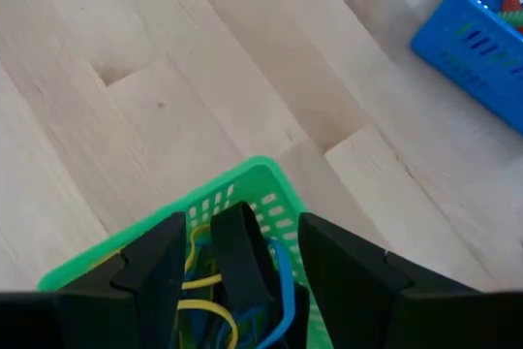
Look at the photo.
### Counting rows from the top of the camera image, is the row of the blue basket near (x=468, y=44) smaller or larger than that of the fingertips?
smaller

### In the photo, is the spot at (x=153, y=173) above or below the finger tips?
above

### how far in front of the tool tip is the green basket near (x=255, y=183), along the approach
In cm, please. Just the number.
4.6

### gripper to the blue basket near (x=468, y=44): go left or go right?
right

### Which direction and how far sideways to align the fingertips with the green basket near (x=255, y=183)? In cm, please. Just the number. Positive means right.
0.8

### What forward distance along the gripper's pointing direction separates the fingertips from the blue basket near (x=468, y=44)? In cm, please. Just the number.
12.6

